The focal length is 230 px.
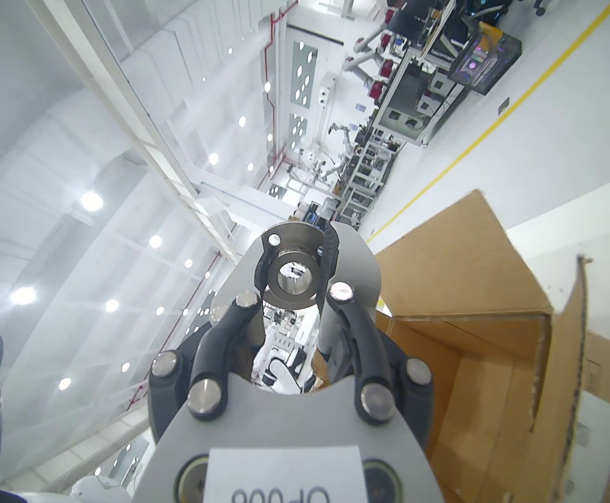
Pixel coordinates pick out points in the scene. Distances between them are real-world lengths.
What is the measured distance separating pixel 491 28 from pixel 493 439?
9.689 ft

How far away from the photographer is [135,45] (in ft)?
8.315

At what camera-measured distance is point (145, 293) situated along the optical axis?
547.0 centimetres

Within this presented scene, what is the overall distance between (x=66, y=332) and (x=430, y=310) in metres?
5.739

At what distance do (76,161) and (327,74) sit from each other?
5670mm

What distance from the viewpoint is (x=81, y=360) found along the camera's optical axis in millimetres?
4337

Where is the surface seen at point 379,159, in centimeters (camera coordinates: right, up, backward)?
(183.1, 185.6, -507.4)

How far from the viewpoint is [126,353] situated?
220.33 inches

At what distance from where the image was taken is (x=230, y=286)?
9.7 cm

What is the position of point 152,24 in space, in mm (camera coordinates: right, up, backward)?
(-1783, 2697, -2597)

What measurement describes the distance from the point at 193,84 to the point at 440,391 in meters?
4.635

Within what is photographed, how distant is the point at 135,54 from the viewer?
8.345 feet

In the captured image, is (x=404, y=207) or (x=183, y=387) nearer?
(x=183, y=387)

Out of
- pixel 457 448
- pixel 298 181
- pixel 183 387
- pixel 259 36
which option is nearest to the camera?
pixel 183 387

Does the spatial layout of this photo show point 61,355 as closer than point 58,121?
No

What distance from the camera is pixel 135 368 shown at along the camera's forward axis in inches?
236.78

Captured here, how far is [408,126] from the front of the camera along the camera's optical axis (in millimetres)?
3164

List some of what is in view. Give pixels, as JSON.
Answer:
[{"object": "metal ring", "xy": [286, 244]}]
